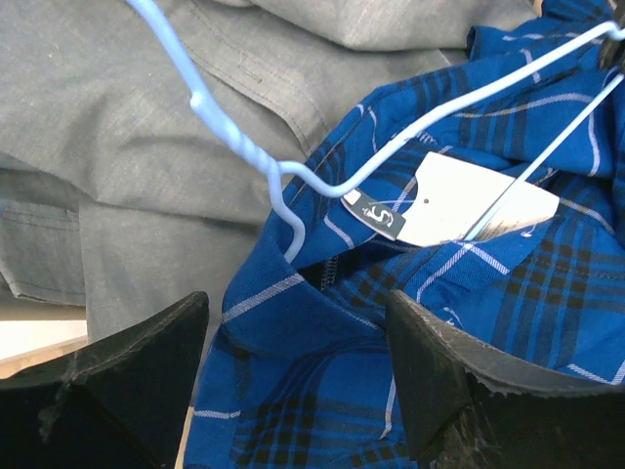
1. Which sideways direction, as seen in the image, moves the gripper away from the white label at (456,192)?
Left
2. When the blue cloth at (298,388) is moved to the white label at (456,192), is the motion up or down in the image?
Up
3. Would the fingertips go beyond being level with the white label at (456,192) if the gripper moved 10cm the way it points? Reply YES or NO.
YES
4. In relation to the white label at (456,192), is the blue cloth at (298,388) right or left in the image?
Left
